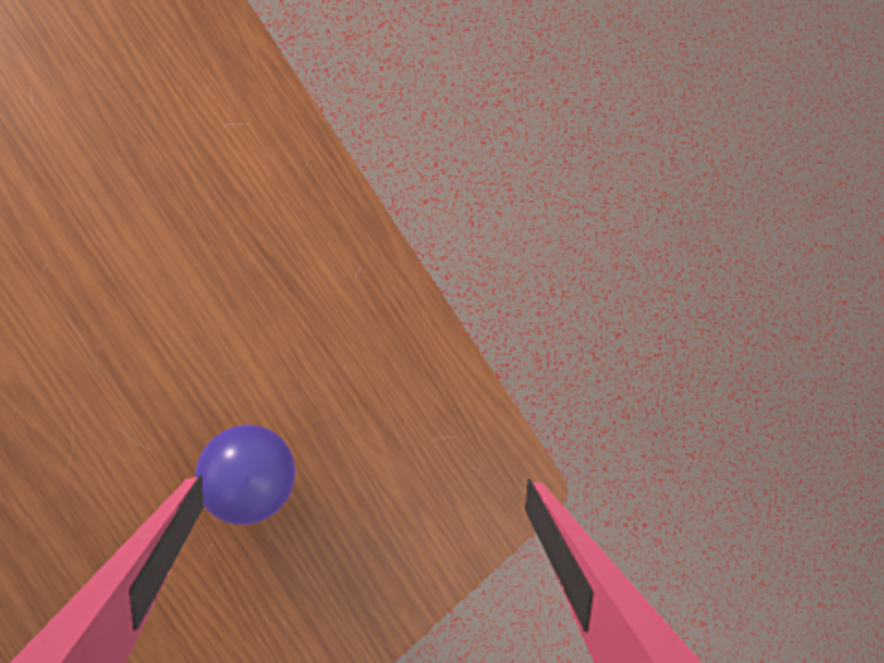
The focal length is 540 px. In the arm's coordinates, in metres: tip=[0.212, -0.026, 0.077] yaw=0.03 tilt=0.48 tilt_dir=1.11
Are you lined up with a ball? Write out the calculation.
Ball: at (245, 474)
Spot straight below the gripper: (298, 458)
Error right in the image ≈ -0.024 m
Error up in the image ≈ -0.003 m
Image right, in the arm's axes = (cos(yaw), sin(yaw)) = (cos(0.03), sin(0.03)) = (1.000, 0.030)
Image up, in the arm's axes = (-sin(yaw), cos(yaw)) = (-0.030, 1.000)
Move = error right · image right + error up · image up = -0.024 · (1.000, 0.030) + (-0.003) · (-0.030, 1.000) = (-0.024, -0.004) m
Goal = tip + move = (0.212, -0.026) + (-0.024, -0.004) = (0.188, -0.030) m
Distance to move = √((-0.024)² + (-0.004)²) = 0.024 m
Lined up (within 0.02 m)? 0.024 ≥ 0.02, so no
